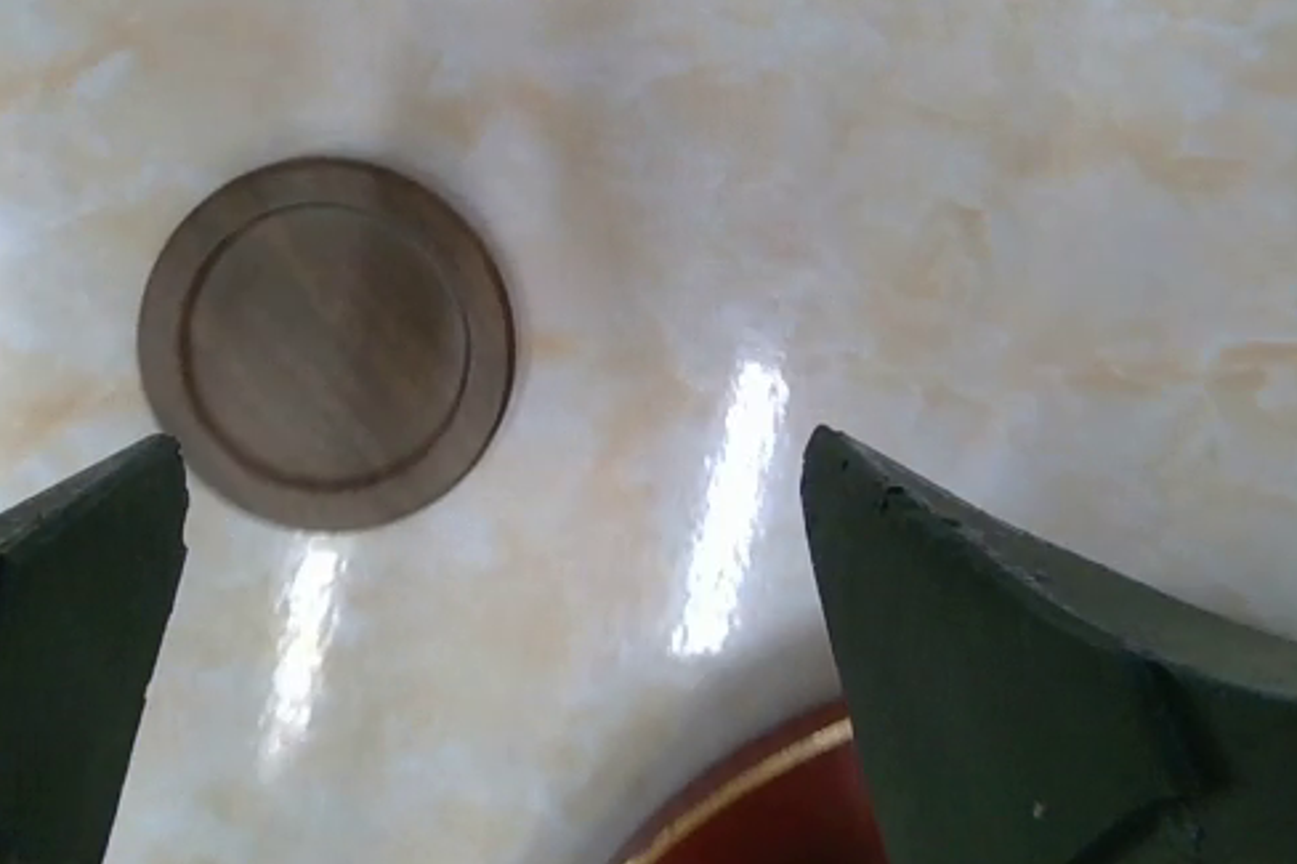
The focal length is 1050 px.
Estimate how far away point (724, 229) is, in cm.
25.0
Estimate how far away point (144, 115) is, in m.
0.248
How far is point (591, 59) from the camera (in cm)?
24.5
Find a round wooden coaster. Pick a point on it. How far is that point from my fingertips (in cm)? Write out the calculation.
Where the fingertips would meet: at (497, 456), depth: about 14.9 cm
Round wooden coaster: at (325, 312), depth: about 24.9 cm
Ahead = object depth - fingertip depth = 24.9 - 14.9 = 10.0 cm
Right of the fingertips: about -4.3 cm
Down from the fingertips: about -2.1 cm
Straight-line distance = sqrt(ahead^2 + right^2 + down^2) = sqrt(10.0^2 + (-4.3)^2 + (-2.1)^2) = 11.1 cm
